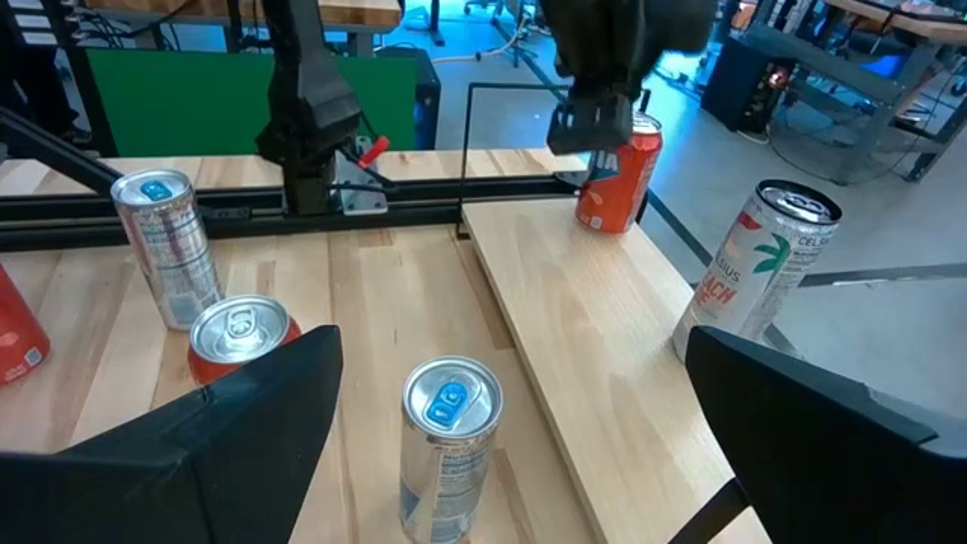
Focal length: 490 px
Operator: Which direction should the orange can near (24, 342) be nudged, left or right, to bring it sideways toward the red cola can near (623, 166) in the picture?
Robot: Right
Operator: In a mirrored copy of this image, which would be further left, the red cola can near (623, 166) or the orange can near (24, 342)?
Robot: The red cola can
